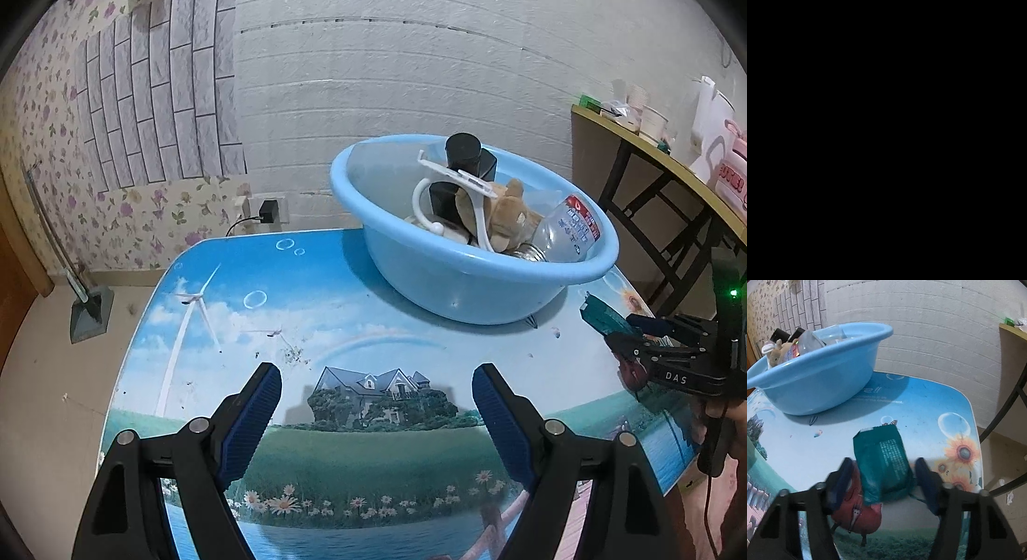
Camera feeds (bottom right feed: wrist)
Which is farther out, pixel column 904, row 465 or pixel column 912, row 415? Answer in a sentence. Pixel column 912, row 415, it's more distant.
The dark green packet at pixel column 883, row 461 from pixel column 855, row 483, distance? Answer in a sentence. My estimate is 3.5 cm.
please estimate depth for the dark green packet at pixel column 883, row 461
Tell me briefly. Roughly 11.8 cm.
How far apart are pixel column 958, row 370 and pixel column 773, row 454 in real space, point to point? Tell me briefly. approx 73.5 cm
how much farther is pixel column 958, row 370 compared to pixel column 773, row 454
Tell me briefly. By about 44.1 cm.
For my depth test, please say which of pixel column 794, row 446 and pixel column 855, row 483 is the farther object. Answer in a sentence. Pixel column 794, row 446 is more distant.
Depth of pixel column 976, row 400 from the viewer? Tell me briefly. 63.2 cm, roughly.
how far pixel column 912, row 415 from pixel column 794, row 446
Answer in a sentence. The distance is about 15.9 cm.
